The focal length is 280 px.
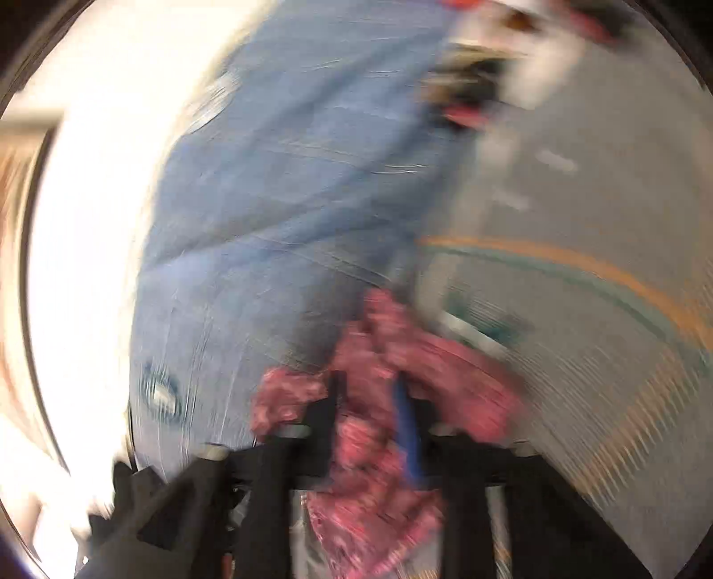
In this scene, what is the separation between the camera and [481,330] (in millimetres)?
195

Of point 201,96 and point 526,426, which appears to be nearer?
point 526,426

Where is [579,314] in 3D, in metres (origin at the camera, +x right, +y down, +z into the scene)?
(0.127, 0.006, 0.119)

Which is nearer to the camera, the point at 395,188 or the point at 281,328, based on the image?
the point at 395,188

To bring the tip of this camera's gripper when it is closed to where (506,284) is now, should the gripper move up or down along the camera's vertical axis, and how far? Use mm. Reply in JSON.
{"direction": "up", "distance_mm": 51}

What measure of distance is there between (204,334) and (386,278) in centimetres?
28.4

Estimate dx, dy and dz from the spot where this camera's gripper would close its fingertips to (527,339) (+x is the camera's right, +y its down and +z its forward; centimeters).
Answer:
(10.8, -1.4, 2.2)

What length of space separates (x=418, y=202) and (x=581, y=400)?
267 mm

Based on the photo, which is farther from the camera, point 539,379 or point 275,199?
point 275,199

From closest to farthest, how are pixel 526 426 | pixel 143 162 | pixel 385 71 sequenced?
pixel 526 426
pixel 385 71
pixel 143 162

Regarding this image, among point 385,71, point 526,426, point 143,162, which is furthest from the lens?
point 143,162

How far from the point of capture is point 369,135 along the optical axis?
289 millimetres

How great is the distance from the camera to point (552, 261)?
0.146 meters

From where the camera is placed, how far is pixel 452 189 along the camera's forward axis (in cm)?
30.0

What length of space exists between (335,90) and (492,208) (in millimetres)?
255

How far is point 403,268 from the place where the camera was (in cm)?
32.7

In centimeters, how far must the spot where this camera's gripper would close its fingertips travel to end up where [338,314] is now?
21.6

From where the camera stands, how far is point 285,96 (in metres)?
0.286

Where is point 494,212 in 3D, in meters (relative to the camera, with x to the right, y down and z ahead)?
(0.123, -0.083, 0.217)

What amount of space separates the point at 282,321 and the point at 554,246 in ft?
1.035

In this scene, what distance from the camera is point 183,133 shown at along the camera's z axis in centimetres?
31.4

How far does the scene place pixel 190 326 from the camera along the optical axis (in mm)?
369

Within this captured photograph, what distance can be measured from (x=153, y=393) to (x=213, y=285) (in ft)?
0.983

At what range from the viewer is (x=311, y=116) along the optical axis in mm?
291

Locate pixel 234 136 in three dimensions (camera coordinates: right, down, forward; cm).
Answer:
(-17.5, -23.5, 30.2)

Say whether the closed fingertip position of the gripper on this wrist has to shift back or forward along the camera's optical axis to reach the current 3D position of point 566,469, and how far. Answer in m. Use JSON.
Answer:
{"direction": "back", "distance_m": 0.035}

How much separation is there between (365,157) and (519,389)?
0.287m
